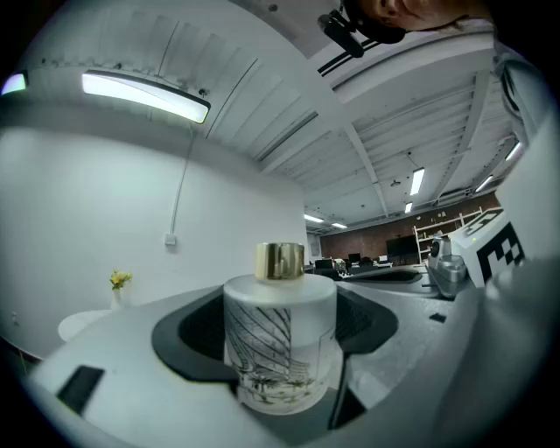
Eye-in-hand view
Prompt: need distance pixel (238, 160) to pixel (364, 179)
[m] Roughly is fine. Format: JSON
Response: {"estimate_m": 2.6}

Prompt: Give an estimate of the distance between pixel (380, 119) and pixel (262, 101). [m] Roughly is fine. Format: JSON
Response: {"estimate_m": 1.4}

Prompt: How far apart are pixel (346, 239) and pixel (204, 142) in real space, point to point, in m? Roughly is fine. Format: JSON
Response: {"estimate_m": 5.9}

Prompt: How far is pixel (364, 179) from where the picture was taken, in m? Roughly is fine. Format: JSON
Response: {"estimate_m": 2.5}

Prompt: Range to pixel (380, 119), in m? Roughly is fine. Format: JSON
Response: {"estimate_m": 1.1}

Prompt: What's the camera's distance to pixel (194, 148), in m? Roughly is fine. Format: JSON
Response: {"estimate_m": 1.2}

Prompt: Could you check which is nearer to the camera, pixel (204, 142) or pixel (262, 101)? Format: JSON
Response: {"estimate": "pixel (262, 101)"}

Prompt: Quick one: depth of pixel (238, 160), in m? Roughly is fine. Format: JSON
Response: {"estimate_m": 1.6}

